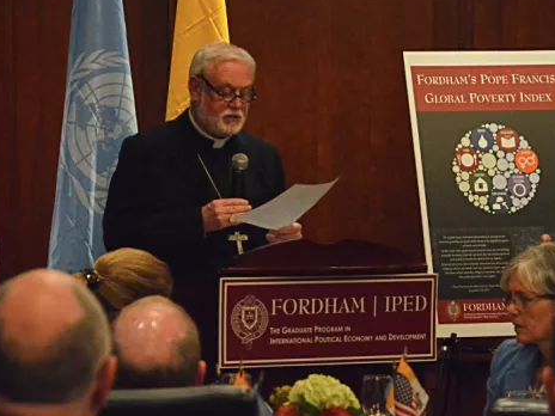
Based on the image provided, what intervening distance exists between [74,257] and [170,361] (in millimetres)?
6094

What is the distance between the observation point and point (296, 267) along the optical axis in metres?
6.72

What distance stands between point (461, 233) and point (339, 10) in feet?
5.14

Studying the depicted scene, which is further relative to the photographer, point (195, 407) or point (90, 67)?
point (90, 67)

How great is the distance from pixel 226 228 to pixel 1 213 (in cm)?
395

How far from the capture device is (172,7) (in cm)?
1259

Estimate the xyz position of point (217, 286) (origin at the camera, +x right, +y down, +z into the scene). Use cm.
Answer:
(-16, 20, 673)

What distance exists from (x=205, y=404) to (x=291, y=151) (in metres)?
8.78

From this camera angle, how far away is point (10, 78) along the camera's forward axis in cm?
1259

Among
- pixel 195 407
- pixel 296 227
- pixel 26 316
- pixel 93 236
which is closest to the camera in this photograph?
pixel 26 316

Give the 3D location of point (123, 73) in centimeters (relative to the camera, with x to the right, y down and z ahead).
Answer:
(-66, -58, 1116)

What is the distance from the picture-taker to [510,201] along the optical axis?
11932 mm

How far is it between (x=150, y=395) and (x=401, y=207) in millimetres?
8895

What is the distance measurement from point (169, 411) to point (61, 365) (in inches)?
37.1

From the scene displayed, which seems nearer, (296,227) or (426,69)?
(296,227)

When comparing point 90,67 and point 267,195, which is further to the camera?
point 90,67

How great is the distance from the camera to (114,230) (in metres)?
9.01

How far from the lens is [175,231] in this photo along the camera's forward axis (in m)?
8.61

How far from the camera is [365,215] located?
1293 centimetres

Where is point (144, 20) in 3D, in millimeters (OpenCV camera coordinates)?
(-649, -911, 12678)

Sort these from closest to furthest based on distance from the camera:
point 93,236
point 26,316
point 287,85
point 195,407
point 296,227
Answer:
1. point 26,316
2. point 195,407
3. point 296,227
4. point 93,236
5. point 287,85

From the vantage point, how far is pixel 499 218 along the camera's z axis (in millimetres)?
11909

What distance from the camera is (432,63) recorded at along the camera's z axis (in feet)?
39.5
